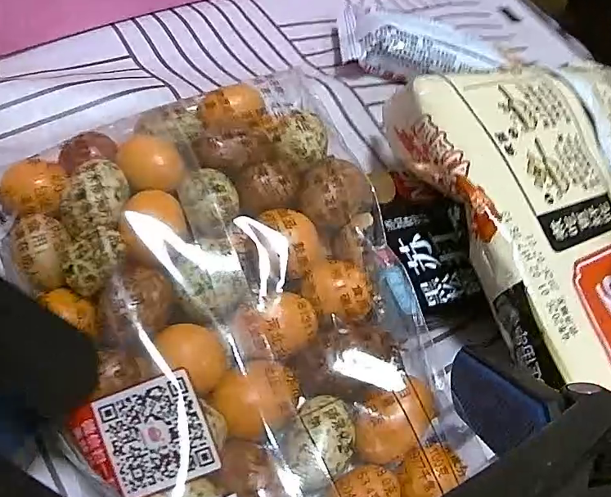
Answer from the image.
From where this photo was taken, how far away is the spot at column 358, row 436 in cm?

11.0 cm

From where this photo was taken, how far away is the spot at column 322, row 222 in cm?

13.1 cm

From where this photo was taken, how far away is the spot at column 478, row 213 in cm?

16.9 cm

From where this photo was taken, how far away is the spot at column 259, row 377 in cm?

11.2 cm

